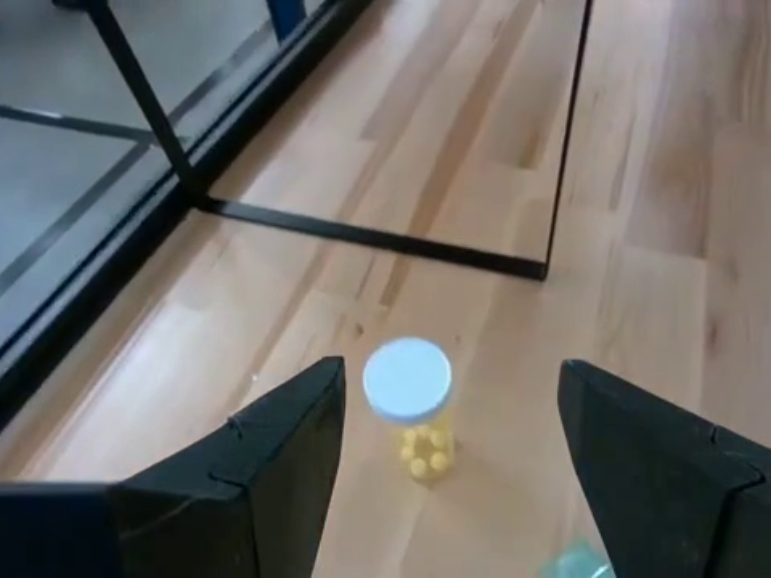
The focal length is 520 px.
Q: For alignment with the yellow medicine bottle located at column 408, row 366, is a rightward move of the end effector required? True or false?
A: false
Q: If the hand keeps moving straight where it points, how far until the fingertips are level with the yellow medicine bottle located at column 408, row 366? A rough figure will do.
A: Looks like 4 centimeters.
